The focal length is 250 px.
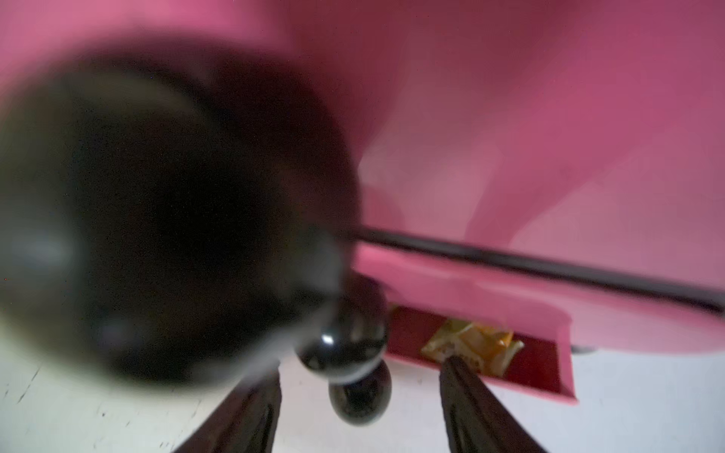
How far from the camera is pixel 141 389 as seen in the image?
170 mm

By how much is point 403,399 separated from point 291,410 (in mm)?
67

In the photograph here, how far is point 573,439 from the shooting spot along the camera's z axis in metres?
0.128

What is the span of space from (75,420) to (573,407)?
1.002 feet

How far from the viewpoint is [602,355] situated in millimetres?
140

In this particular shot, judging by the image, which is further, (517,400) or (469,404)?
(517,400)

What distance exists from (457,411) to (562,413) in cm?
10.1

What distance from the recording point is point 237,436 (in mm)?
66

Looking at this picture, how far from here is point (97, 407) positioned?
0.555ft

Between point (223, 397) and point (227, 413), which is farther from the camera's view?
point (223, 397)

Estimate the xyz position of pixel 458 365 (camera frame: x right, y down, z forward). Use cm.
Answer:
(3.2, 4.4, 8.5)

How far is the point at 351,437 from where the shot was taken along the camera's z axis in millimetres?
142

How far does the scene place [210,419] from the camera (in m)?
0.065

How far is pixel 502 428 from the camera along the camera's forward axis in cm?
6.2

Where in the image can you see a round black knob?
[342,336]

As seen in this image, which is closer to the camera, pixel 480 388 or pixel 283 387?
pixel 480 388

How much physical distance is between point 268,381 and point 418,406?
0.319 feet

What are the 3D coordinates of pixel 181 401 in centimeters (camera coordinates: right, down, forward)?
(-11.6, 10.7, 16.3)
